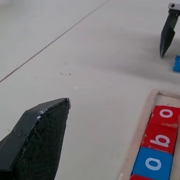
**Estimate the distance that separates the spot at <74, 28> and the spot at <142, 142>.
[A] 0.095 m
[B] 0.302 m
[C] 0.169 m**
B

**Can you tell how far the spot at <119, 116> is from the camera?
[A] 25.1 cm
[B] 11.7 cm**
A

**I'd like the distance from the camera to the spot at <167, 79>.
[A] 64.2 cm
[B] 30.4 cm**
B

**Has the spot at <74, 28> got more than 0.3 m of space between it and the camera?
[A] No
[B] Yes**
B

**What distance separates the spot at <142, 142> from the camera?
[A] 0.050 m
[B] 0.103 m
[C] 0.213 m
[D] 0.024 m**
C

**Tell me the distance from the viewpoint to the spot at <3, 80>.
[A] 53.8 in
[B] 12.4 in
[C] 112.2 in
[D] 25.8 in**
B

